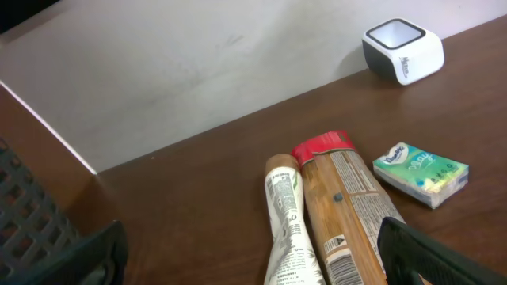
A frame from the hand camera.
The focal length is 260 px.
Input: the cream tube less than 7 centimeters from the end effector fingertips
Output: no
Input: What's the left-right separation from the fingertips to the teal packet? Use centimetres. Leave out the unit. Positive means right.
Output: +16.8
